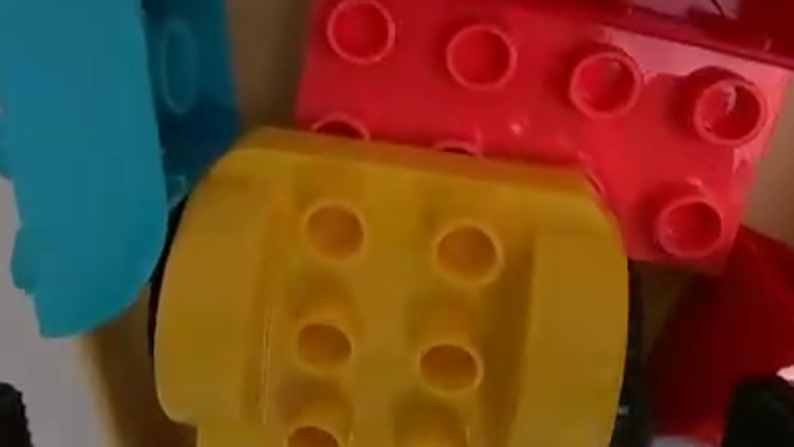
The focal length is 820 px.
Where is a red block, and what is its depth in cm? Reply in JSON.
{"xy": [441, 109], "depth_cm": 10.6}
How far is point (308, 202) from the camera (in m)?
0.10
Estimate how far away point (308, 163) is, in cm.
9.6
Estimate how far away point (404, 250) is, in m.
0.10
